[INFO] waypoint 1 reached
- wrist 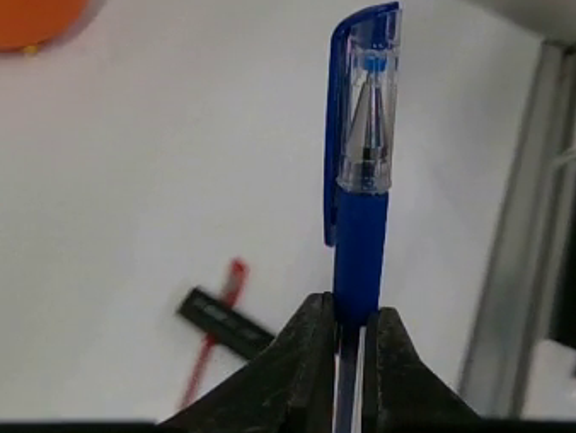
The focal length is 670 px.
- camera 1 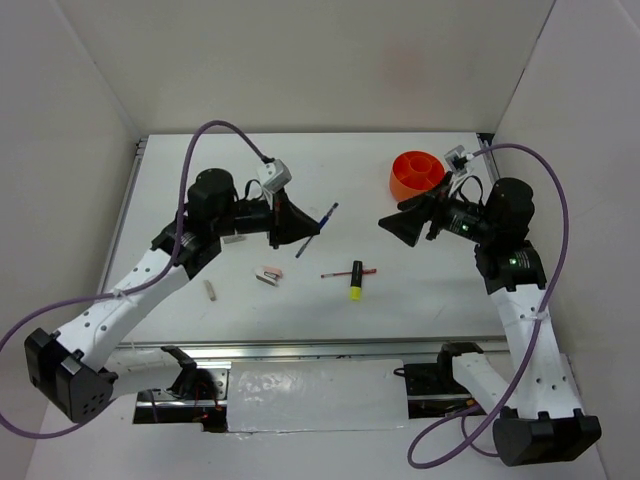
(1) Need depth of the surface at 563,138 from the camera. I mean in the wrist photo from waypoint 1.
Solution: It's roughly 630mm from the lens.
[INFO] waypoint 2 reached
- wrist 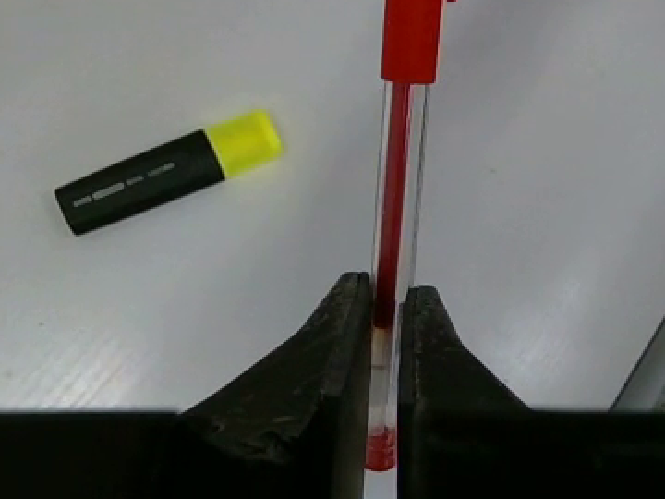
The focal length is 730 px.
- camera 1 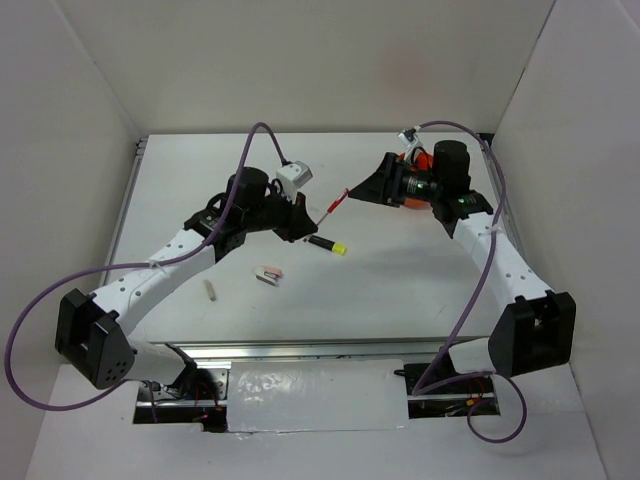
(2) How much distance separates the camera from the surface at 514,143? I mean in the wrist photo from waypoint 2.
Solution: I'd say 407mm.
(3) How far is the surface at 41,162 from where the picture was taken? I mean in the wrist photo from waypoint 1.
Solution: I'd estimate 507mm.
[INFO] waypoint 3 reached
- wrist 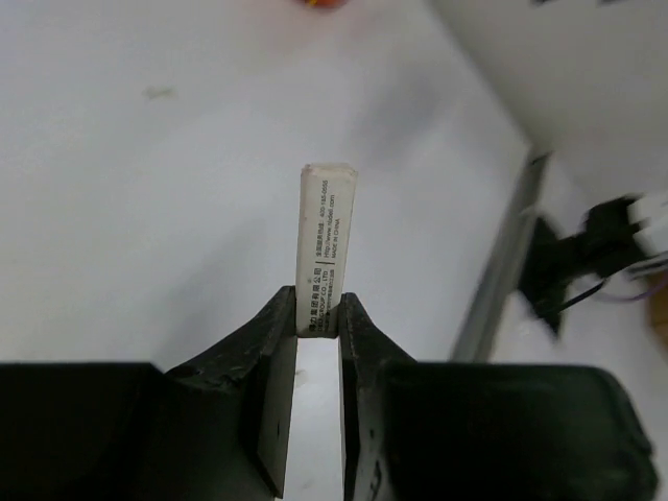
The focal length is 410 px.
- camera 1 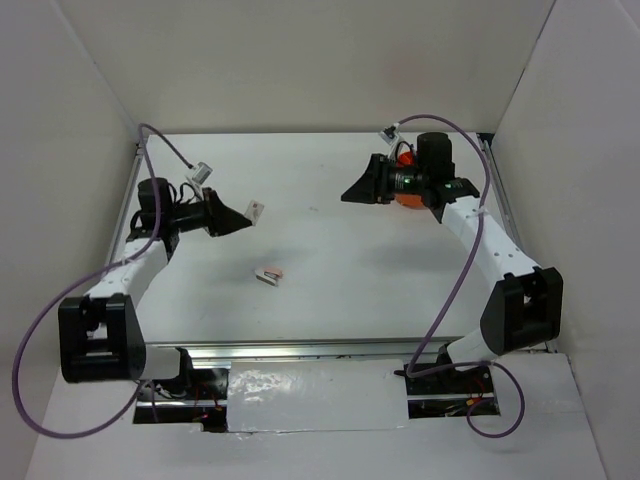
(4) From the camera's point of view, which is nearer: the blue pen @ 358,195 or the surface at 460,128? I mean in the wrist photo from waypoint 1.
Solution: Should be the blue pen @ 358,195.
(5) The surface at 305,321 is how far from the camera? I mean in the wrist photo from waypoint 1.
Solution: 129mm from the camera.
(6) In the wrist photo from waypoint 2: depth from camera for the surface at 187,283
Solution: Roughly 358mm from the viewpoint.
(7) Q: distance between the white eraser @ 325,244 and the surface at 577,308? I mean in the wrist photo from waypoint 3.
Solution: About 689mm.
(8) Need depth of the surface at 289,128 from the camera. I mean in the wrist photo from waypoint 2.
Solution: 379mm or so.
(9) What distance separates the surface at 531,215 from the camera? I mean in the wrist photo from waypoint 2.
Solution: It's about 403mm away.
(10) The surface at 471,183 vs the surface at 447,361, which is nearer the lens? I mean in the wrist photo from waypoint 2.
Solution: The surface at 447,361 is nearer.
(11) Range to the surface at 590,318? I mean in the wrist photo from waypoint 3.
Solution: The surface at 590,318 sits about 692mm away.
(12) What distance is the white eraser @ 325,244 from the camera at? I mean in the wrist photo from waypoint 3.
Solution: Close to 127mm.
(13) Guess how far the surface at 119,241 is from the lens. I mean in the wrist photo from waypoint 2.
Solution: The depth is 355mm.
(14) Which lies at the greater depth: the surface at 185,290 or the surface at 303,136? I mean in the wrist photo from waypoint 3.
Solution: Farther: the surface at 303,136
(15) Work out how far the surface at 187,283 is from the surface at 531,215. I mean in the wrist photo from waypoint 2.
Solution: Roughly 190mm in a straight line.
